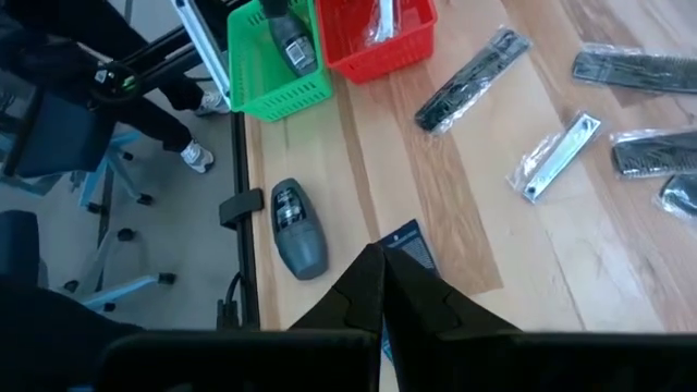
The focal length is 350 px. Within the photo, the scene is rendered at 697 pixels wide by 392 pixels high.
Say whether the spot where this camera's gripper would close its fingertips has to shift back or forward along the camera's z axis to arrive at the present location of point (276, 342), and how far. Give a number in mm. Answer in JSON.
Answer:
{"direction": "back", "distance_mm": 74}

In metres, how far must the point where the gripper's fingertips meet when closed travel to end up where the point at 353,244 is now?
0.233

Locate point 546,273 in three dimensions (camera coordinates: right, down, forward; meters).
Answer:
(0.152, 0.059, 0.270)

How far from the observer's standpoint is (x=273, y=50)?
45.5 centimetres

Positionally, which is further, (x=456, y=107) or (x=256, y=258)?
(x=256, y=258)

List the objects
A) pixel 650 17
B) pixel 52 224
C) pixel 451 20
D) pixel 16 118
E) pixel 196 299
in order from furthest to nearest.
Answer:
1. pixel 52 224
2. pixel 16 118
3. pixel 196 299
4. pixel 451 20
5. pixel 650 17

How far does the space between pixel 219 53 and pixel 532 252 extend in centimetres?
41.5

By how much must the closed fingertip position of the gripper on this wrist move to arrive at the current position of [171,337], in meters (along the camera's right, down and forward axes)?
(-0.028, -0.005, -0.074)

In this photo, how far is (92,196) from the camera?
6.252ft

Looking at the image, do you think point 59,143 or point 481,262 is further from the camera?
point 59,143

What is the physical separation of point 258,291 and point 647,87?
1.279 ft

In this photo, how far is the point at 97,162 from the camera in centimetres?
140.1

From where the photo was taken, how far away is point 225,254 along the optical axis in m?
1.424

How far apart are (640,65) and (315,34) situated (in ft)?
0.962

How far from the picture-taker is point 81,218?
1.888 m

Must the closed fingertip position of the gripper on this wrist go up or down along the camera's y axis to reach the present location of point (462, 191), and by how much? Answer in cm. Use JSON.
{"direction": "up", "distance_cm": 2.4}

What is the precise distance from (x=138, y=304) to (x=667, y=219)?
177.1 centimetres

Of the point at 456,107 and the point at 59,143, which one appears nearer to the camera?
the point at 456,107

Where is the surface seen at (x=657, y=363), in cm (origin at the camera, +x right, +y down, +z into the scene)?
(3.1, 1.7, 3.5)

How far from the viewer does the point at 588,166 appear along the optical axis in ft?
0.924

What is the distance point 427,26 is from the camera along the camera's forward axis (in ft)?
1.040

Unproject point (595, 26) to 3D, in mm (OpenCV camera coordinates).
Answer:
(220, -153, 314)

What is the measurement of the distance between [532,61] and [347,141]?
7.52 inches

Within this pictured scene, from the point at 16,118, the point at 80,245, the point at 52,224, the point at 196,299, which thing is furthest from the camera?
the point at 52,224

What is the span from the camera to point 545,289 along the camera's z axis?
0.267 m

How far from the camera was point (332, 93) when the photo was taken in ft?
1.315

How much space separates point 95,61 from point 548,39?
2.025 feet
